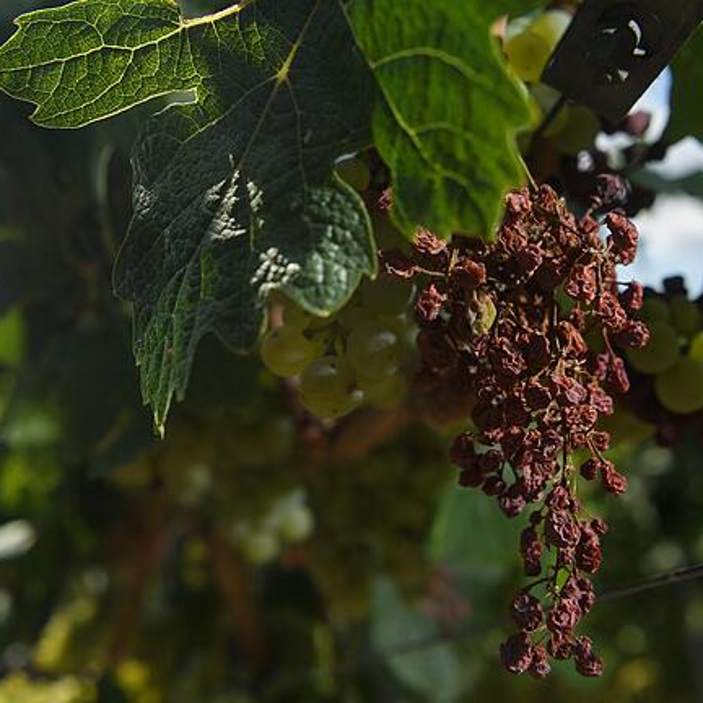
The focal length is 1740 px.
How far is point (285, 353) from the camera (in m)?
0.511
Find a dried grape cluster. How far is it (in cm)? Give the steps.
Position in the image: (536, 392)
Edges: (516, 192), (545, 671)
Apparent size = sqrt((545 - 516)^2 + (671 - 192)^2) = 480 px
Physical size: about 12.8 cm
Depth = focal length * physical size / apparent size = 1740 * 12.8 / 480 = 46.4 cm
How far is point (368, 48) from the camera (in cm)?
45.1
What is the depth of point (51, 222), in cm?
67.5
